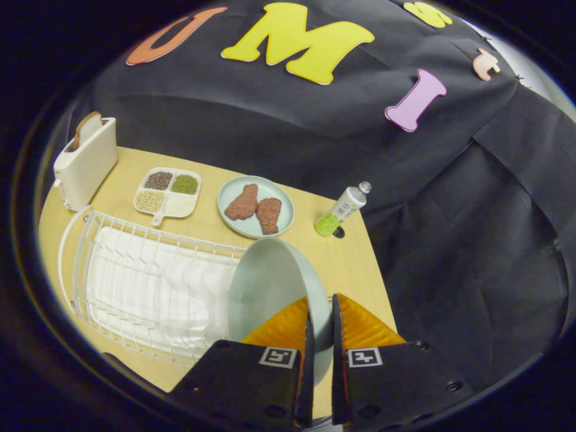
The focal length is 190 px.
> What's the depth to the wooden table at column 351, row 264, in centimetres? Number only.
53.7
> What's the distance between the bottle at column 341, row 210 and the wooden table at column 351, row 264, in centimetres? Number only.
19.7
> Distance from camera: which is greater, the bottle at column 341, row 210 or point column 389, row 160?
point column 389, row 160
